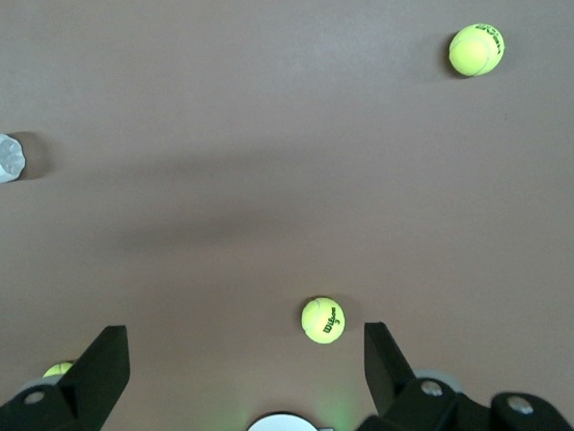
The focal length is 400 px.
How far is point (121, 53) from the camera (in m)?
0.588
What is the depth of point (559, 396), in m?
0.692
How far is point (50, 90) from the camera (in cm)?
60.5
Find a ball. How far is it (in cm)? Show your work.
Location: (476, 46)
Edges: (476, 24), (476, 75)
Size in the image = 75 - 24 = 51 px
Actual size ~ 6.5 cm
Distance = focal length * actual size / size in the image = 400 * 6.5 / 51 = 51.0 cm
